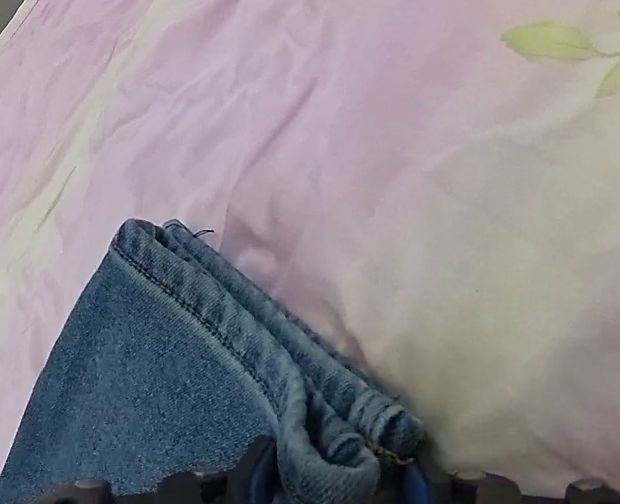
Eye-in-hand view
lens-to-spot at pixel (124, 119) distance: 33.4 cm
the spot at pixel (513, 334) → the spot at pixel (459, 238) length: 3.0 cm
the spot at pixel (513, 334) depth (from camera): 11.2 cm
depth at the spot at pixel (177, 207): 24.6 cm
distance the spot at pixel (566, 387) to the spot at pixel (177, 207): 19.4 cm
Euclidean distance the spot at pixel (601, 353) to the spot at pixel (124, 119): 32.1 cm
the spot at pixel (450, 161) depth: 14.2 cm
